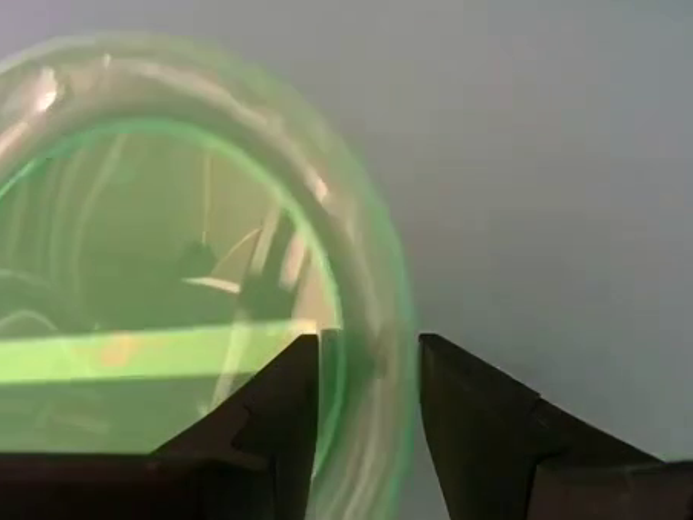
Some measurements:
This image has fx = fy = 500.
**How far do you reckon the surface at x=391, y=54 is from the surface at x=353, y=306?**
2.7 in

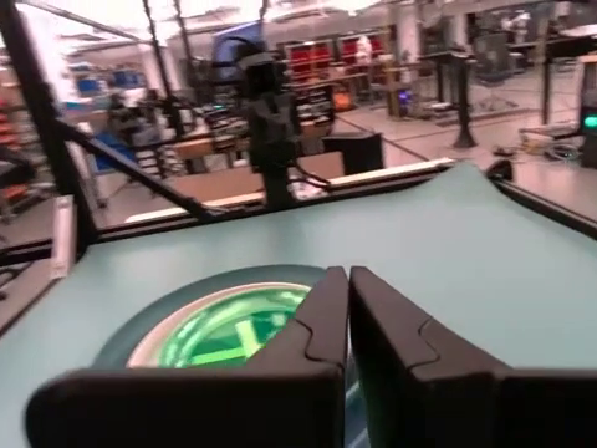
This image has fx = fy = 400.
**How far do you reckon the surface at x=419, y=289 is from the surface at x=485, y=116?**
184.4 in

